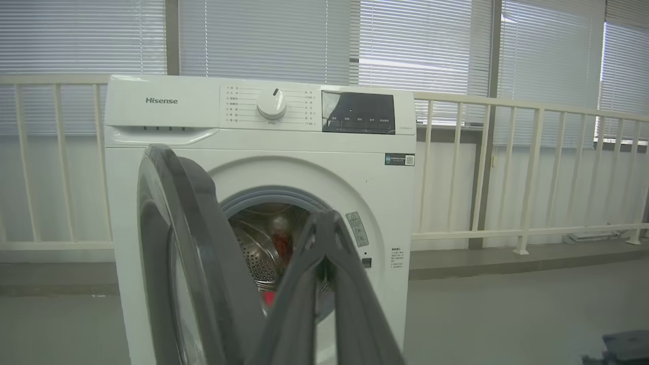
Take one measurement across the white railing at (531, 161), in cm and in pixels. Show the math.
True size ~ 84.5 cm
Edges: (529, 237), (533, 101)
Size in pixels = sqrt((533 - 529)**2 + (237 - 101)**2) = 136 px
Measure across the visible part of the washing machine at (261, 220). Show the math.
True size ~ 59.1 cm
Edges: (110, 220), (411, 220)
Size in pixels = 411 - 110 = 301 px
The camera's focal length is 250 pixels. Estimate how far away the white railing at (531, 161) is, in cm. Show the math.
Distance from the camera = focal length * true size / size in pixels = 250 * 84.5 / 136 = 155.3 cm
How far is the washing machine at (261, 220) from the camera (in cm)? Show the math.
Distance from the camera = focal length * true size / size in pixels = 250 * 59.1 / 301 = 49.1 cm
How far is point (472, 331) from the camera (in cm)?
100.0
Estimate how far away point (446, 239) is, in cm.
172.5
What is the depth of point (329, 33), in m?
1.39
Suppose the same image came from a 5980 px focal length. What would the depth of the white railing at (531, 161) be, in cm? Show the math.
Distance from the camera = focal length * true size / size in pixels = 5980 * 84.5 / 136 = 3715.5 cm
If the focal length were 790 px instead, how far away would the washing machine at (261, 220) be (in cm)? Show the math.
Distance from the camera = focal length * true size / size in pixels = 790 * 59.1 / 301 = 155.1 cm
